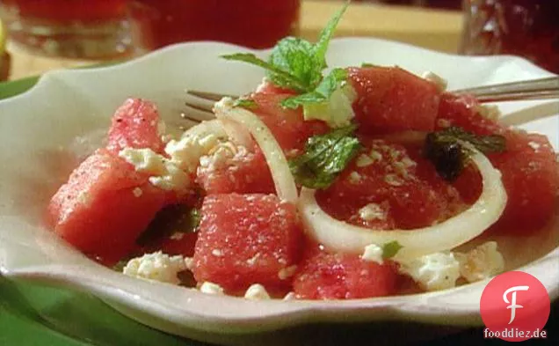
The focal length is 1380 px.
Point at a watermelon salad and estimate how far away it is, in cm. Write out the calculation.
Position in the image: (311, 185)
Edge pixels: (51, 202), (557, 171)
Size in pixels = √((557 − 51)² + (202 − 171)²) = 507 px
True size ≈ 16.3 cm
Distance = focal length × true size / size in pixels = 1380 × 16.3 / 507 = 44.4 cm
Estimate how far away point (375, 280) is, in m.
0.406
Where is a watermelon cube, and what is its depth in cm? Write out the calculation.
Position in the image: (105, 207)
Edge pixels: (62, 238), (146, 176)
Size in pixels = √((146 − 62)² + (238 − 176)²) = 104 px
True size ≈ 3.3 cm
Distance = focal length × true size / size in pixels = 1380 × 3.3 / 104 = 43.8 cm
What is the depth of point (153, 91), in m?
0.551
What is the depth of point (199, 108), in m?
0.532
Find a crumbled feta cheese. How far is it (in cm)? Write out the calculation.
Position in the image: (156, 168)
Edge pixels: (121, 150), (187, 186)
Size in pixels = √((187 − 121)² + (186 − 150)²) = 75 px
True size ≈ 2.5 cm
Distance = focal length × true size / size in pixels = 1380 × 2.5 / 75 = 46.0 cm
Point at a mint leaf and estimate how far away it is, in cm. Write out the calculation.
Position in the image: (272, 70)
Edge pixels: (221, 55), (306, 89)
Size in pixels = √((306 − 221)² + (89 − 55)²) = 92 px
True size ≈ 3.1 cm
Distance = focal length × true size / size in pixels = 1380 × 3.1 / 92 = 46.5 cm
